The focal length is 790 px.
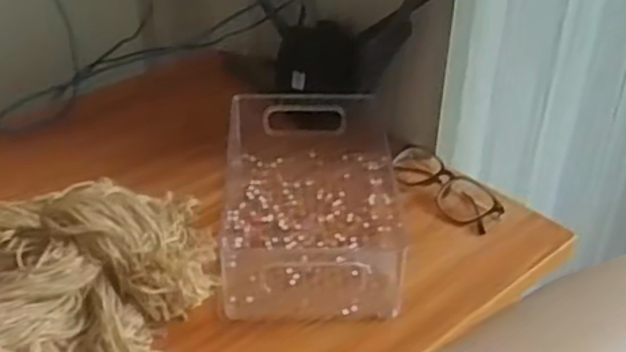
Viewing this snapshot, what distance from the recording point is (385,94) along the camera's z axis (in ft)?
2.701

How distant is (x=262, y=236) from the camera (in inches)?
28.86

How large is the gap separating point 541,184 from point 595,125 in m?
0.127

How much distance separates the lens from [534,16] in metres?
0.897

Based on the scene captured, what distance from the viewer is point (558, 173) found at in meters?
1.160

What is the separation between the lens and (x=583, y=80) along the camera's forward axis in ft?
3.461

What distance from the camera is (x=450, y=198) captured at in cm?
79.7

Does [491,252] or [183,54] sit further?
[183,54]

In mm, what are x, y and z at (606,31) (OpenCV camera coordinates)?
(382, -188, 1038)

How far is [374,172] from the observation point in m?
0.830

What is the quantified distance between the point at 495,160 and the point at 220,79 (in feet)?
1.188

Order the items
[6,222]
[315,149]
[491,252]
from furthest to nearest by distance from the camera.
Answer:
[315,149] > [491,252] > [6,222]

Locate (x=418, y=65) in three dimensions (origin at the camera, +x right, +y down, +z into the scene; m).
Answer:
(0.108, -0.113, 0.815)

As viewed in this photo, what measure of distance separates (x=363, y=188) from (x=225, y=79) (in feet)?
0.916

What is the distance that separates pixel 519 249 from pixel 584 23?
0.373m

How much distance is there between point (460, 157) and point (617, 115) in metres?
0.393

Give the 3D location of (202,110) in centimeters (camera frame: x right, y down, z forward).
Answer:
(-13.2, -7.9, 95.2)

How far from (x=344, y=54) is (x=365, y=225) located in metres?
0.203

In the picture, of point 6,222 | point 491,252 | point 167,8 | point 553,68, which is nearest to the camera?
point 6,222

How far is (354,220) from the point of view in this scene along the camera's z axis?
75.6cm

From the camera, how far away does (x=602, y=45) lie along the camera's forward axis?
41.33 inches

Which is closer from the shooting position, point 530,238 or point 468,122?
point 530,238

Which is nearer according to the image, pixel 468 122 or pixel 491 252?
pixel 491 252
